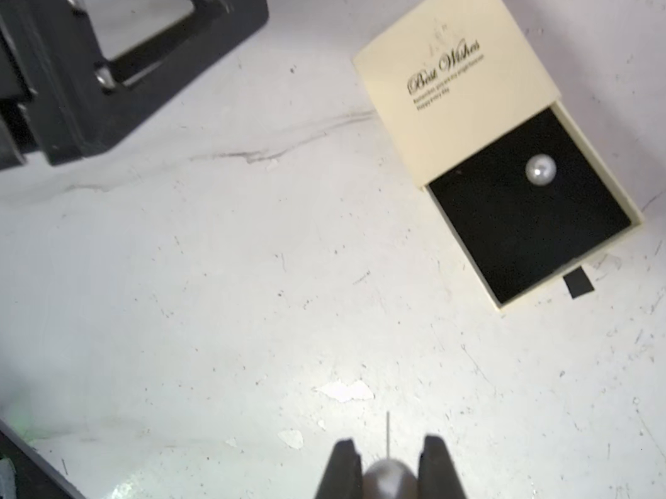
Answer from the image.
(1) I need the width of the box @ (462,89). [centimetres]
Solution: ~7.7 centimetres
